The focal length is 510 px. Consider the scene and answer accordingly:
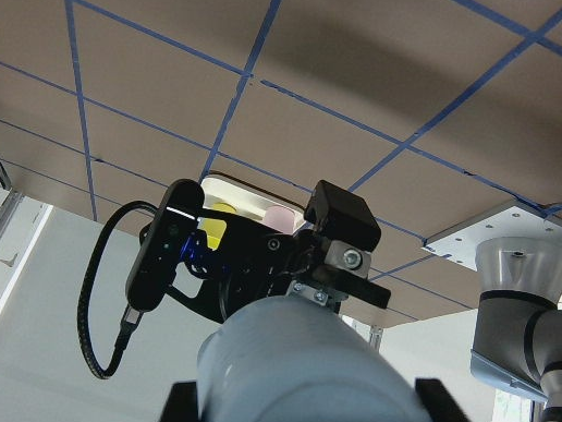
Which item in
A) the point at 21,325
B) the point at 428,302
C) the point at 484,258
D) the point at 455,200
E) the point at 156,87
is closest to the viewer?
the point at 156,87

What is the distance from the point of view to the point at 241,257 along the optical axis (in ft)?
1.002

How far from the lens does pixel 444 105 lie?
2.017 feet

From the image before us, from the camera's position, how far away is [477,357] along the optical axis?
2.616ft

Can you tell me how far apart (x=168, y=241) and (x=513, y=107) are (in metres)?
0.450

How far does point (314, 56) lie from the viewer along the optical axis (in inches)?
23.66

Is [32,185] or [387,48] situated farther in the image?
[32,185]

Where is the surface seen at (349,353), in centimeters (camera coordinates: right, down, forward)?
(1.9, 4.0, 14.2)

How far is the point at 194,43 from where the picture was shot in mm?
639

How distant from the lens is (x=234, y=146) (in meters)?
0.847

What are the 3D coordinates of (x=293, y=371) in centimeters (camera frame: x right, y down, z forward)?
(0.3, 4.4, 13.7)

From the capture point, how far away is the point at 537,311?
0.777 metres

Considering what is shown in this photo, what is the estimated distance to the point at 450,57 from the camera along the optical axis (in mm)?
546

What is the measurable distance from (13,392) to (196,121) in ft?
6.609

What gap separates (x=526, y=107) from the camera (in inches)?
22.88

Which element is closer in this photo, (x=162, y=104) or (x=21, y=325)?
(x=162, y=104)

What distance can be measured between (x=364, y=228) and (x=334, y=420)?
0.401ft

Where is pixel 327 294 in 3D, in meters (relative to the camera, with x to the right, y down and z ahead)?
(0.024, 0.043, 0.261)

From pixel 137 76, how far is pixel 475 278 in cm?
77.4

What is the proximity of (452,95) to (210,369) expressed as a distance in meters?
0.517

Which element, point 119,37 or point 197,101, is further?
point 197,101

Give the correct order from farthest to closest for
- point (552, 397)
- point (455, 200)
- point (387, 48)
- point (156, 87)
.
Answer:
1. point (455, 200)
2. point (156, 87)
3. point (552, 397)
4. point (387, 48)

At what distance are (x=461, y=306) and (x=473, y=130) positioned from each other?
0.718 m
